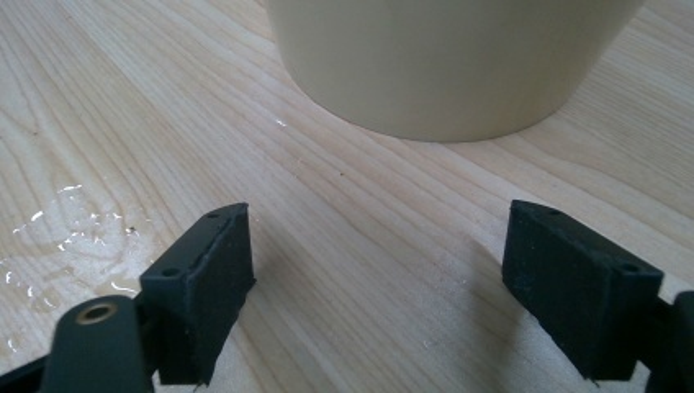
Prompt: How far does the spot at pixel (414, 271) lie from the point of view of this shot? Tell me briefly.
Response: From the lens, the spot at pixel (414, 271) is about 105 mm away.

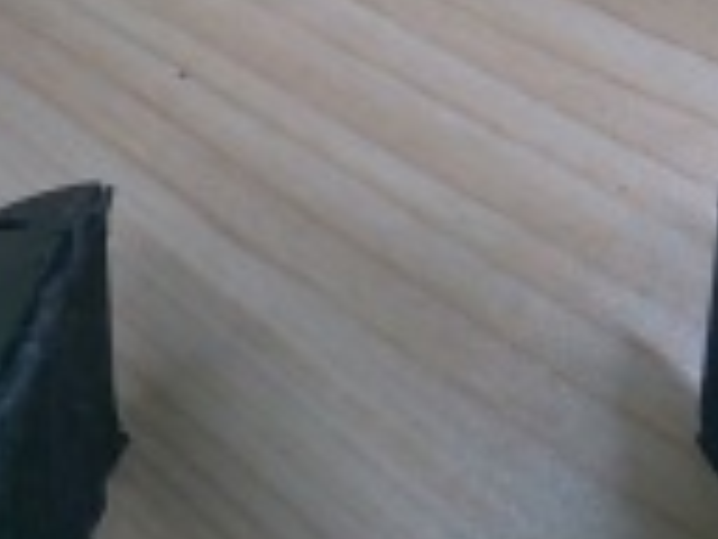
Prompt: How far does the spot at pixel (440, 19) lie from the point of view of this shot? Tell me briefly.
Response: From the lens, the spot at pixel (440, 19) is about 132 mm away.

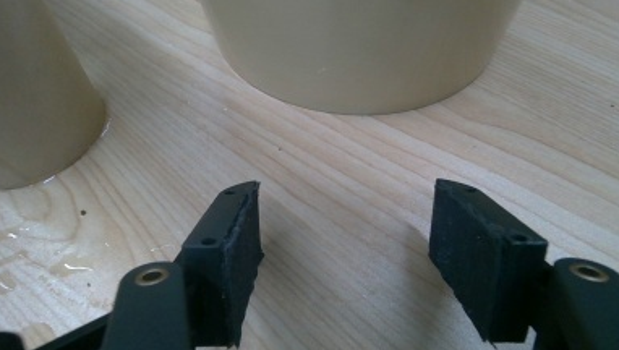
Prompt: How far does the spot at pixel (201, 46) lie from the point of view of this shot? Tell me briefly.
Response: From the lens, the spot at pixel (201, 46) is about 162 mm away.

